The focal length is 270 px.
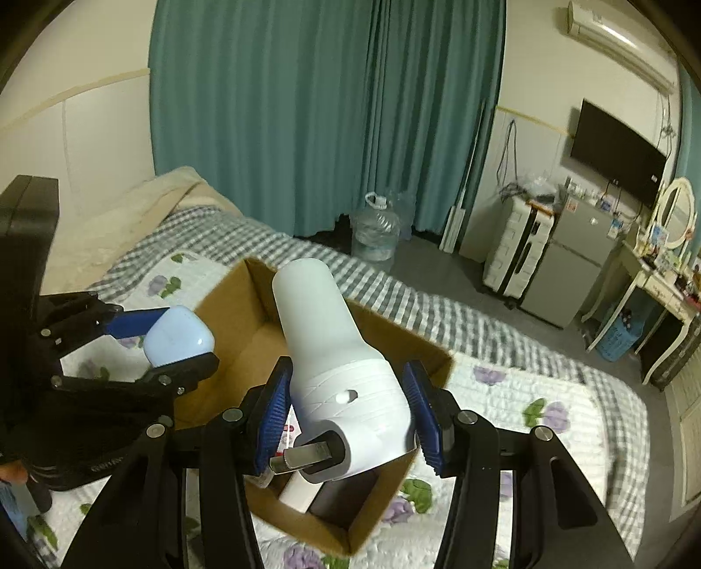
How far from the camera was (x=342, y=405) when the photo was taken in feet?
0.28

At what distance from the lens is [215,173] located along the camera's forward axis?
105.2 cm

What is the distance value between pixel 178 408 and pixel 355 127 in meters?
2.03

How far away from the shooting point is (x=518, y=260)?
132.7cm

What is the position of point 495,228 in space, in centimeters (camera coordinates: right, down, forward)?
(103.5, -46.4, 169.4)

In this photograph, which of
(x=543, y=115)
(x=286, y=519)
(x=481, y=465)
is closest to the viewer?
(x=481, y=465)

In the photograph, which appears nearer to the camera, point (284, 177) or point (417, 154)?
point (284, 177)

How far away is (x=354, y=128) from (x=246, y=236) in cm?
165.7

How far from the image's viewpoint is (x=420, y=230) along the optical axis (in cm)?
208.9

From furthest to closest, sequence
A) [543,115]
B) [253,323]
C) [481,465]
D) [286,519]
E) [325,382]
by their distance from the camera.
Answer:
[543,115]
[253,323]
[286,519]
[325,382]
[481,465]

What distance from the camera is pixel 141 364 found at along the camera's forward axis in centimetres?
27.6

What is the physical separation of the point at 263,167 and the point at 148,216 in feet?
2.76

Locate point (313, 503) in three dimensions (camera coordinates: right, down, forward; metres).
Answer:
(-0.032, 0.188, 0.188)

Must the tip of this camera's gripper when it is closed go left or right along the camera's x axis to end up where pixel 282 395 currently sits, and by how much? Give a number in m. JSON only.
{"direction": "left", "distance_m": 0.026}

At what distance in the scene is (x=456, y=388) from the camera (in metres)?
0.29

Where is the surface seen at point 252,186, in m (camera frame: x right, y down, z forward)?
(-0.503, -0.551, 1.252)

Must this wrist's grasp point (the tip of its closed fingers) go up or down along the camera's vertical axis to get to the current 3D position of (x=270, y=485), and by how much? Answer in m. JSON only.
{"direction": "down", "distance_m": 0.144}

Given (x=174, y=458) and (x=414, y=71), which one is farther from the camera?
(x=414, y=71)

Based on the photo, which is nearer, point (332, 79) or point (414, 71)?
point (332, 79)

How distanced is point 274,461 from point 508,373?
328 millimetres

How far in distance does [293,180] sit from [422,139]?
3.327 feet

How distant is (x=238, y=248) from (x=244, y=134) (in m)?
0.94

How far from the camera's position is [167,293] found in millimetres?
361

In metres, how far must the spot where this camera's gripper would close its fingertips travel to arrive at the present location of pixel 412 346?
0.11

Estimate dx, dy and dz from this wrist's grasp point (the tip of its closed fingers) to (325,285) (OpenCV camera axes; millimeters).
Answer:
(-13, -41, 0)

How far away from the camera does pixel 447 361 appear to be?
21.1 cm

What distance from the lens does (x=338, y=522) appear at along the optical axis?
0.18 meters
